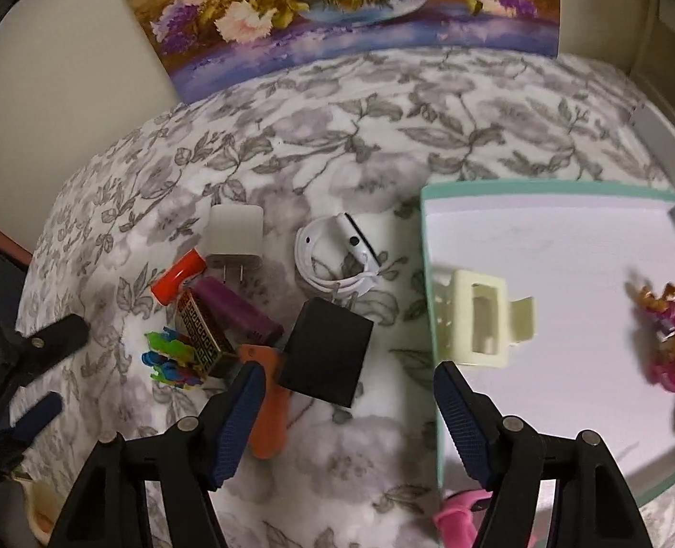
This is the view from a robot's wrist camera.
**Question:** Tell me if the point at <264, 437> is beyond 2.5 inches from the camera.
**Answer:** Yes

**Question:** Tell me if the point at <560, 200> is beyond 2.7 inches from the camera.
**Answer:** Yes

**Question:** Tell me if the point at <501, 268> is beyond 3 inches from the camera.
**Answer:** Yes

**Question:** Tell me if the point at <303, 77> is beyond 7 inches from the camera.
**Answer:** Yes

**Question:** Tell me if the point at <356, 161> is beyond 5 inches from the camera.
**Answer:** Yes

**Question:** Tell me if the point at <490, 147> is beyond 18 inches from the camera.
**Answer:** No

**Question:** Any idea how far the point at <292, 126> is from the point at <264, 437>, in inches?
**Answer:** approx 10.3 inches

**Question:** How far back from the lens is the point at <292, 126>, in inches?
**Answer:** It's about 10.1 inches away.

